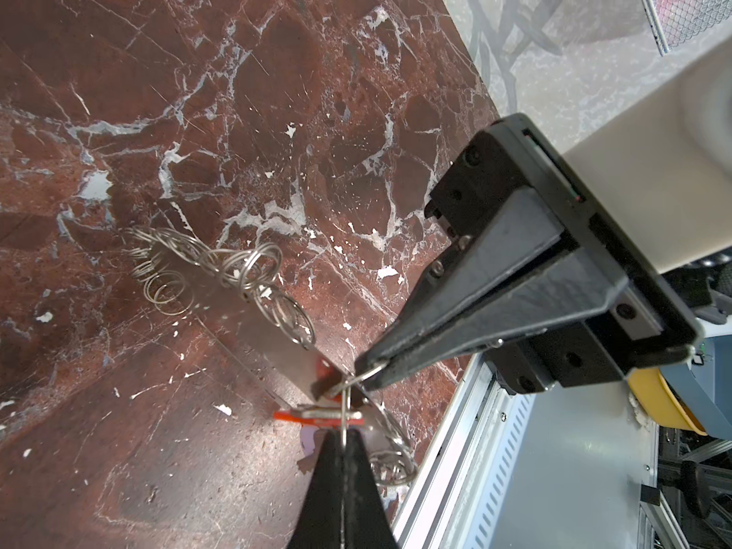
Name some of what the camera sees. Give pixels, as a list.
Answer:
- keyring (287, 314)
- red-orange key (318, 417)

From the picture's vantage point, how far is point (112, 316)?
0.176m

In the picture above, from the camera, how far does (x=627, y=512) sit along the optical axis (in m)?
0.572

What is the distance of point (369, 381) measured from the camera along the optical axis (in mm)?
96

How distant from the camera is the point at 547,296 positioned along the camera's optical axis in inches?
3.99

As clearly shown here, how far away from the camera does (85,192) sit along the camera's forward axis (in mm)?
178

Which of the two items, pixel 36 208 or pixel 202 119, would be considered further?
pixel 202 119

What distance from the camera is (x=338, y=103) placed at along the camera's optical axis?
0.323m

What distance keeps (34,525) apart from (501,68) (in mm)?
752

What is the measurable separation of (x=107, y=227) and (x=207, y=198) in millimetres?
65

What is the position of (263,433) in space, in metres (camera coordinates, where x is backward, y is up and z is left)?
(-0.220, -0.108, 0.076)

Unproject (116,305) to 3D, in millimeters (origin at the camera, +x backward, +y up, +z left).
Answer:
(-179, -18, 154)

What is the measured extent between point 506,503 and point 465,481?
0.076 metres

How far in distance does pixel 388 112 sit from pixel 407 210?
0.373ft

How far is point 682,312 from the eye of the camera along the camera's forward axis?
0.369 feet

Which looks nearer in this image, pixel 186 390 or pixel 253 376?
pixel 186 390

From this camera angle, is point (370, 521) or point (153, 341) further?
point (153, 341)

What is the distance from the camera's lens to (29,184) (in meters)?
0.162
